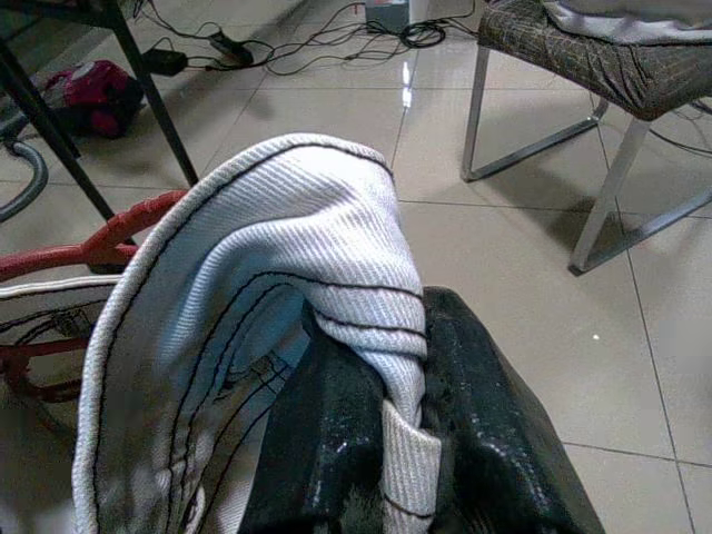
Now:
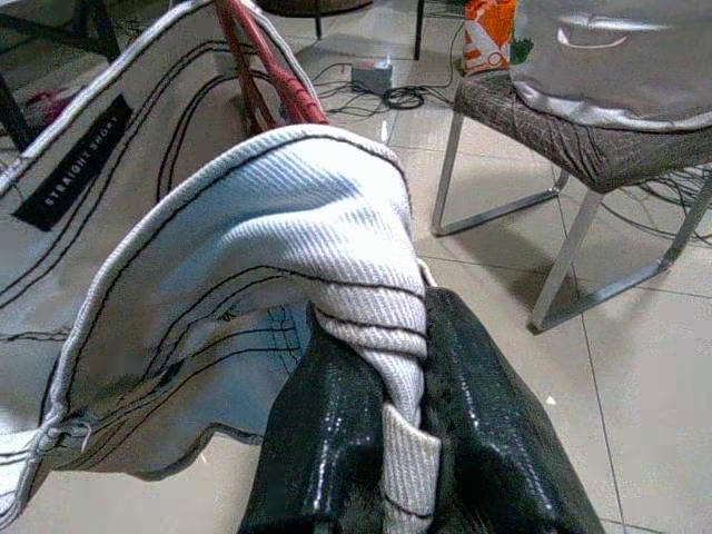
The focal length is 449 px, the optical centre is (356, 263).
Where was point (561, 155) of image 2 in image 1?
[600, 82]
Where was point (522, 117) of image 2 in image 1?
[555, 43]
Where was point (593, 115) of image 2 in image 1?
[637, 31]
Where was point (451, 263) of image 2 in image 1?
[484, 208]
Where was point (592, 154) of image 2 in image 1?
[636, 77]
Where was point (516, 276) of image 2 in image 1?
[555, 216]
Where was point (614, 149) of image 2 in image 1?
[662, 69]
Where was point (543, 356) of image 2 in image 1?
[587, 297]
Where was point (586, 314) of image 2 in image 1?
[632, 250]
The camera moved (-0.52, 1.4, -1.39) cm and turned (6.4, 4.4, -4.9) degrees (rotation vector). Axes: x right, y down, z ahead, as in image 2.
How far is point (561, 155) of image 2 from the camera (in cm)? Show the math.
Match in image 1: (600, 82)
Lens distortion: small
With the camera's turn undone = (600, 82) rotated by (-6.4, -4.4, 4.9) degrees = (561, 162)
Parallax in y = 162 − 155 = 7 px, too small to triangulate
Depth by eye ≈ 76.7 cm
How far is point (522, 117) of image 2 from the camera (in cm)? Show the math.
Match in image 1: (555, 43)
Lens distortion: small
With the camera's turn undone = (555, 43) rotated by (-6.4, -4.4, 4.9) degrees = (522, 122)
Parallax in y = 122 − 117 = 5 px, too small to triangulate
Depth by eye ≈ 82.9 cm
